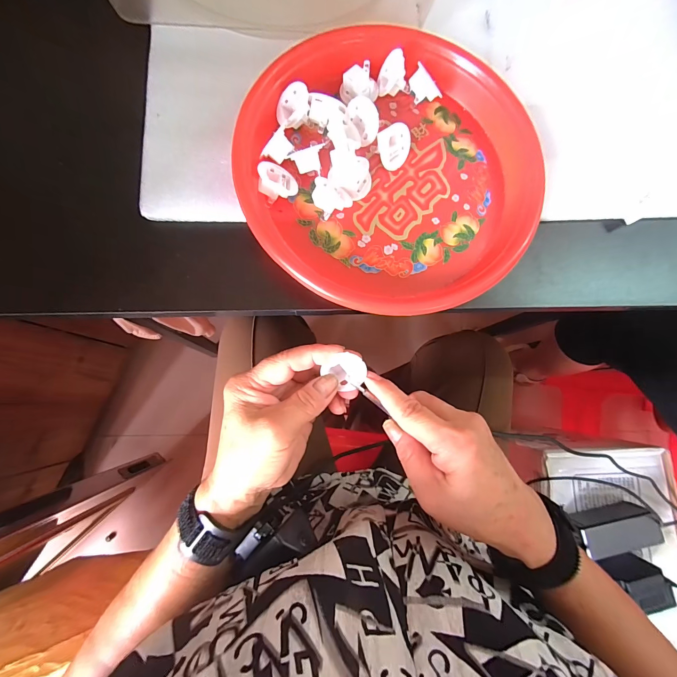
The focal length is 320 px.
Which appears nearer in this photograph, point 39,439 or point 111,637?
point 111,637

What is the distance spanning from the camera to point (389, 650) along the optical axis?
16.7 centimetres

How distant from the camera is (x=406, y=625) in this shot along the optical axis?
17.8cm

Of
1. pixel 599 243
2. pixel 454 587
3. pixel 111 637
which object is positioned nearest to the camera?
pixel 454 587

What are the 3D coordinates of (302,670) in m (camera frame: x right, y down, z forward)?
(-0.017, 0.158, 0.153)

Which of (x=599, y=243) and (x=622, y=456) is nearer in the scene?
(x=599, y=243)

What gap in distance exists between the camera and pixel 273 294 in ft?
0.919

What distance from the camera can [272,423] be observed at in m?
0.206

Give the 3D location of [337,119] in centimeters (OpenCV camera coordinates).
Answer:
(-0.1, -17.7, 26.1)

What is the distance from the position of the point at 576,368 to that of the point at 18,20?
108.3 centimetres

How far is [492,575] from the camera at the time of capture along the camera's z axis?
0.247 m

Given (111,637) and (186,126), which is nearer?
(111,637)

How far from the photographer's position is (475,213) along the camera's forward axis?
27.6 cm

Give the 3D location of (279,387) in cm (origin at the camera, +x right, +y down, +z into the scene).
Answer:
(-4.3, 3.6, 23.9)

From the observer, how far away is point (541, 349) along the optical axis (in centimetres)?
89.5

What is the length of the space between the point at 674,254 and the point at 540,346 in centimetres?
66.1

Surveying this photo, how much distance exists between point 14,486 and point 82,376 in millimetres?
240

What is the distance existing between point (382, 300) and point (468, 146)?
0.163 metres

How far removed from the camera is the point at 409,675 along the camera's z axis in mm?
159

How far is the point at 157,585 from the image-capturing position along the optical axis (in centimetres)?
23.1

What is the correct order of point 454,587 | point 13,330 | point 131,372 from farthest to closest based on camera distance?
1. point 131,372
2. point 13,330
3. point 454,587

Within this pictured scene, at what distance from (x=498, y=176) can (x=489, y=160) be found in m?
0.017

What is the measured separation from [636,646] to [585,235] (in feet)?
1.021
